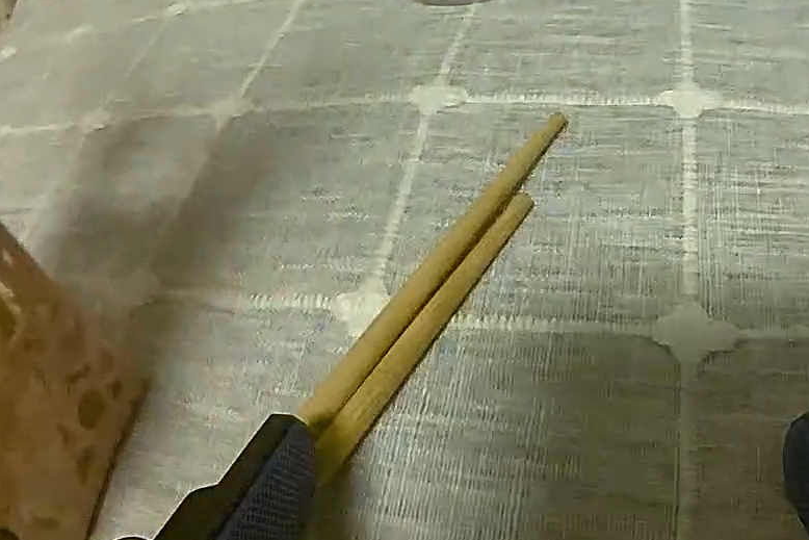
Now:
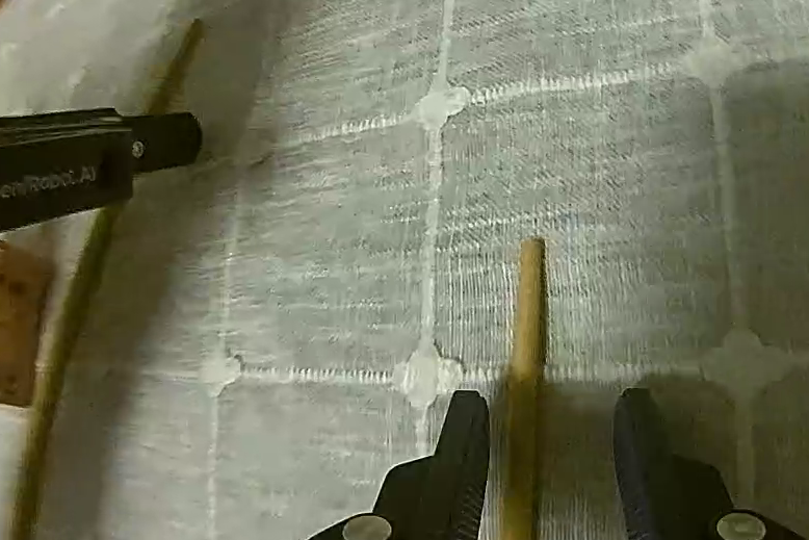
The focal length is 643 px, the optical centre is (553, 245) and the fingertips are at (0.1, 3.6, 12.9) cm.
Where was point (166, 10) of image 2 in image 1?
[436, 71]
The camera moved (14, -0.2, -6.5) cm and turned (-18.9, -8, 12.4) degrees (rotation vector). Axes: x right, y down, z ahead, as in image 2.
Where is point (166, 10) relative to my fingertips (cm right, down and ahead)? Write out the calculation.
Match in image 1: (436, 71)
Lens distortion: too large to triangulate
Estimated depth ≈ 23.1 cm
Right of the camera ≈ -17.0 cm
Down from the camera ≈ -10.3 cm
From the fingertips = (right, down, depth) − fingertips = (-17.0, -10.3, 23.1) − (0.1, 3.6, 12.9) = (-17.1, -13.9, 10.2) cm
Between the fingers? no
